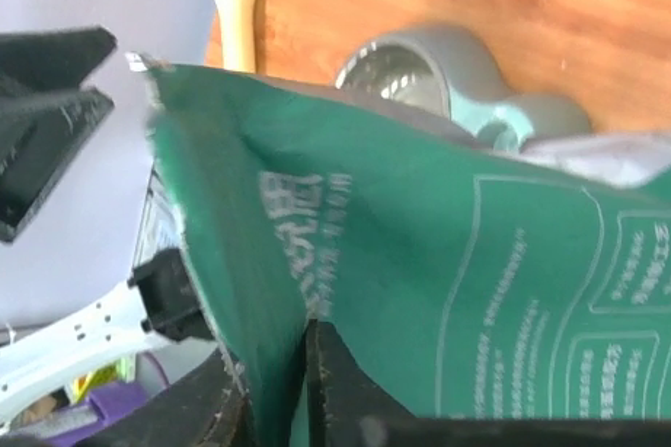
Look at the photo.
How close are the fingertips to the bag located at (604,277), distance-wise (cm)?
Something like 8.0 centimeters.
